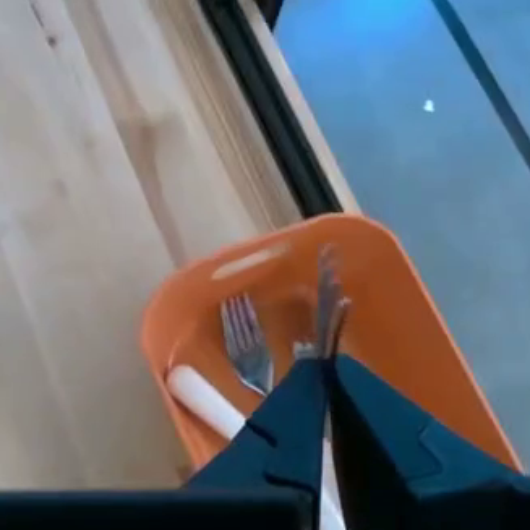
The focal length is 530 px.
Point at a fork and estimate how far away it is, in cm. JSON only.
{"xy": [242, 331], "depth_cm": 31.2}
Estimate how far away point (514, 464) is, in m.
0.260
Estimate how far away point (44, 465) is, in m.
0.272
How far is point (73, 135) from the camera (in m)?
0.332
